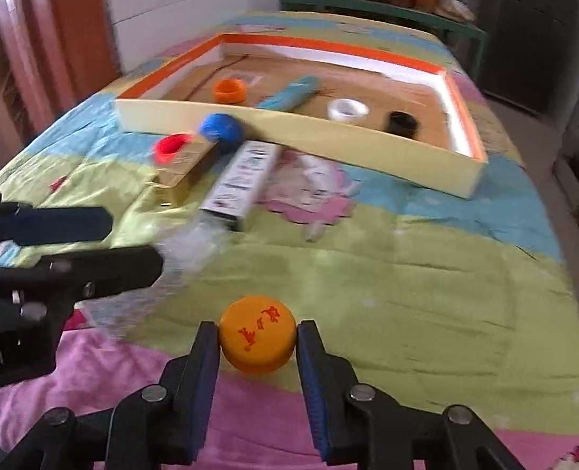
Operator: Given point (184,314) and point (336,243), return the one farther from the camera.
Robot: point (336,243)
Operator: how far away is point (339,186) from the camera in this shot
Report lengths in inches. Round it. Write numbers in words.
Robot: eight inches
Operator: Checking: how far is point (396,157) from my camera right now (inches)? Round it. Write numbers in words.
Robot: eight inches
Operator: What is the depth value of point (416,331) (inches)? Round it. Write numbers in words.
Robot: six inches
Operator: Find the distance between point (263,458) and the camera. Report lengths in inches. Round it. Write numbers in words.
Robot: four inches
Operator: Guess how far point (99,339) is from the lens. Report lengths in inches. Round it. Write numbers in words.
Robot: five inches
